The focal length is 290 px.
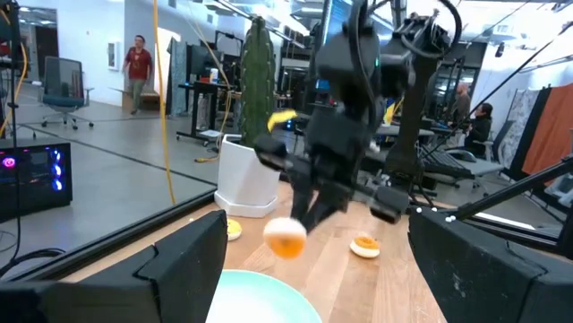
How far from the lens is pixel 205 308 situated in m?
0.085

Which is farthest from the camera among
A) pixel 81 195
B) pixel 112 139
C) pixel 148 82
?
pixel 148 82

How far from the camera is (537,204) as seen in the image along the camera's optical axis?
11.659 feet

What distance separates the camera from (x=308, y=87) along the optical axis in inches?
50.63

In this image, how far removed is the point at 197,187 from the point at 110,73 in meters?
4.179

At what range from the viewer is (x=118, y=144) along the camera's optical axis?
3.831m

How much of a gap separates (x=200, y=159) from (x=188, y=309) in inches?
147.82

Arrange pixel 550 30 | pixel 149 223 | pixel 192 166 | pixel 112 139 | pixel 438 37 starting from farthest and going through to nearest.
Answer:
pixel 550 30 → pixel 112 139 → pixel 192 166 → pixel 438 37 → pixel 149 223

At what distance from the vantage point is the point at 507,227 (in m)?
0.679

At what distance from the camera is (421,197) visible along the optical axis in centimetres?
81.8

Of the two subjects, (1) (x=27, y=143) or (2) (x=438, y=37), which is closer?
(2) (x=438, y=37)

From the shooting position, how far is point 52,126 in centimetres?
416.7

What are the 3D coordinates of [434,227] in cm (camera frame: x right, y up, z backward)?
(4.5, -1.9, -8.8)

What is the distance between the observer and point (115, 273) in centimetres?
6.1

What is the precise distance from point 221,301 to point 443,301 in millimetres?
307

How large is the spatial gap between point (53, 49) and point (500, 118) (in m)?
7.803

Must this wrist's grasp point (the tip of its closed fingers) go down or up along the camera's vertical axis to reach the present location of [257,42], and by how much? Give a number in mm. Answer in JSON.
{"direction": "up", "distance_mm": 242}

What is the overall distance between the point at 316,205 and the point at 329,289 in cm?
15.1

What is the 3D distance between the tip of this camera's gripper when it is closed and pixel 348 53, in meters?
0.231

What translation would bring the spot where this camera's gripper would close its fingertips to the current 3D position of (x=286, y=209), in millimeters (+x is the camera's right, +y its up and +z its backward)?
(-17, -79, -523)

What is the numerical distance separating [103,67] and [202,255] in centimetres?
661.2

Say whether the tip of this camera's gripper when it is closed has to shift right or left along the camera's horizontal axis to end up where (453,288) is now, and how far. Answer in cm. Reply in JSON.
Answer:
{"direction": "right", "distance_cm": 3.6}

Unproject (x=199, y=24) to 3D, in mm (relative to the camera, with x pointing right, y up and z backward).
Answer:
(-1606, 2492, -5154)

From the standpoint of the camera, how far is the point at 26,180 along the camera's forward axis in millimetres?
1922

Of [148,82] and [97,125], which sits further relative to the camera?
[148,82]

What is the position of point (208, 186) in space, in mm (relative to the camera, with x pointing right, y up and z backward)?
(-797, -214, -2862)
